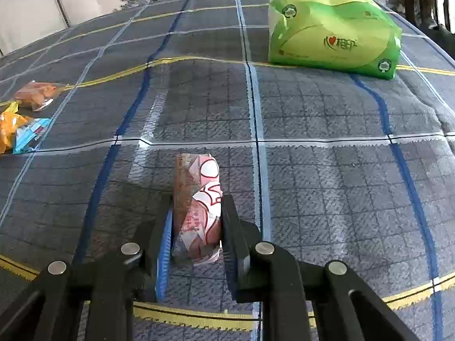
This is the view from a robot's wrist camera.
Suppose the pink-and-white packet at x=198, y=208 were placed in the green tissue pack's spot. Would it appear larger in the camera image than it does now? No
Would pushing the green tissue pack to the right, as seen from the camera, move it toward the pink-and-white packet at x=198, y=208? No
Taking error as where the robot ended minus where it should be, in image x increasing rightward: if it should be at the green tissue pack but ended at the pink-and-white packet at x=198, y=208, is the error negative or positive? Negative
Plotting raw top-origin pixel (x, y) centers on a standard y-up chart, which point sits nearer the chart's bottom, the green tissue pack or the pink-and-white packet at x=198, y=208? The green tissue pack
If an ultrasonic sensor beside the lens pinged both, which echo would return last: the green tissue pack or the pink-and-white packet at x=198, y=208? The green tissue pack
